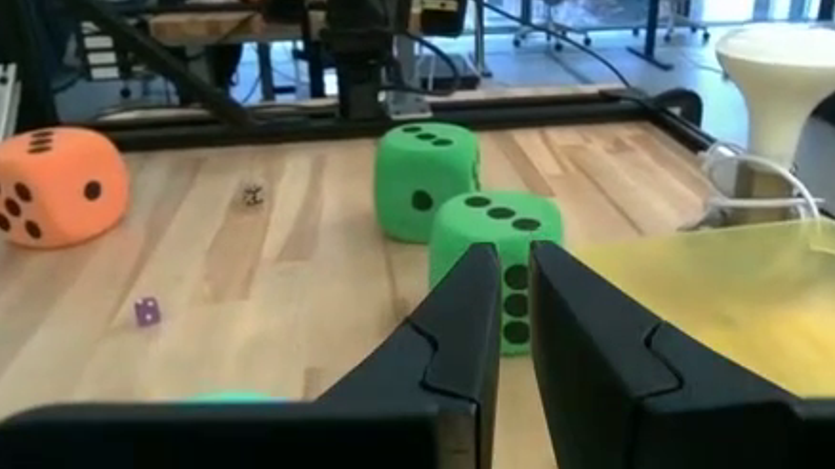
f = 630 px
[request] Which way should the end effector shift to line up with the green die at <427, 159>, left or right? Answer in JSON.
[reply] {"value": "left"}
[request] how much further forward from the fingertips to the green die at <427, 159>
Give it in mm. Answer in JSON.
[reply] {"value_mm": 360}
